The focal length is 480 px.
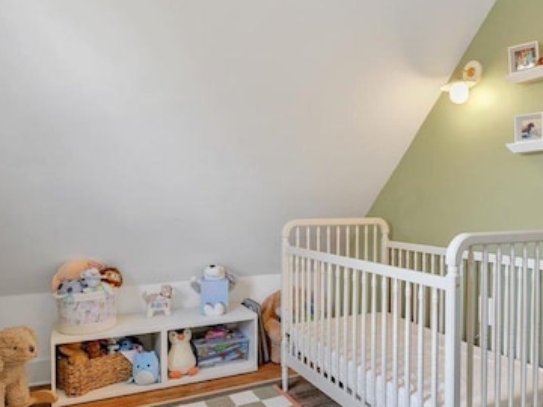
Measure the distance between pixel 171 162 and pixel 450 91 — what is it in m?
1.55

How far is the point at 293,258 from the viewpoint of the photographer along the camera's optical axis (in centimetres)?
281

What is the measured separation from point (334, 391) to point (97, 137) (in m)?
1.68

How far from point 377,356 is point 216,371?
144 centimetres

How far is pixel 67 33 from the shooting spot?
2059 mm

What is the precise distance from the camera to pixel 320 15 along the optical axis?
2.20 m

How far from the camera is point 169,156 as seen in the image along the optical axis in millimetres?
2641

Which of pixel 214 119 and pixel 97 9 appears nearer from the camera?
pixel 97 9

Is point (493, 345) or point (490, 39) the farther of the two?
point (490, 39)

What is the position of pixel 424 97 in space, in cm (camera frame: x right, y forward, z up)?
(89, 271, 61)

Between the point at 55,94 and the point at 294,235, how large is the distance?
5.54 ft

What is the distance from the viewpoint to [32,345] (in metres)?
2.66

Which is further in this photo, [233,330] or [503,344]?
[233,330]

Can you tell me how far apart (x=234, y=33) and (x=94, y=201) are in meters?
1.26

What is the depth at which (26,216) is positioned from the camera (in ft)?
9.07

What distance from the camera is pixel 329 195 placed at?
324cm

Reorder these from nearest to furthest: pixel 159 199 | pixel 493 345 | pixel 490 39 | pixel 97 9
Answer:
pixel 493 345
pixel 97 9
pixel 490 39
pixel 159 199

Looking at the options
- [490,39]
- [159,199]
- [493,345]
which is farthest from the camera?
[159,199]

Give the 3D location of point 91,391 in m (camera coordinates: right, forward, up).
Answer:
(-1.04, 2.88, -1.11)

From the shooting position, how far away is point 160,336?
3.02m

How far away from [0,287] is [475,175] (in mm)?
2845

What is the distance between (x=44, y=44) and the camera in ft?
6.82

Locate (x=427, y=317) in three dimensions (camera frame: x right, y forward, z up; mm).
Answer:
(1012, 2942, -739)
